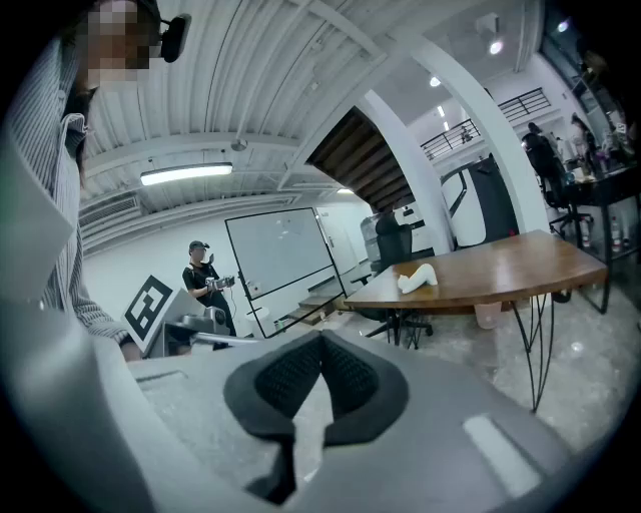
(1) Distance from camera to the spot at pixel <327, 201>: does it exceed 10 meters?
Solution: No
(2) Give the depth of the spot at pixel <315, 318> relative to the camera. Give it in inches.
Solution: ~95.3 inches
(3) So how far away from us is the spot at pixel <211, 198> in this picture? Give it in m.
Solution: ~2.604 meters
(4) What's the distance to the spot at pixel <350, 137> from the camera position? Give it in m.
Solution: ~2.063 meters
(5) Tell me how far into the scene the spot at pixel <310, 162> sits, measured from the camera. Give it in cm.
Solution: ~252.2 centimeters
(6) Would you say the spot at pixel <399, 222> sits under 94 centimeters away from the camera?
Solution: No
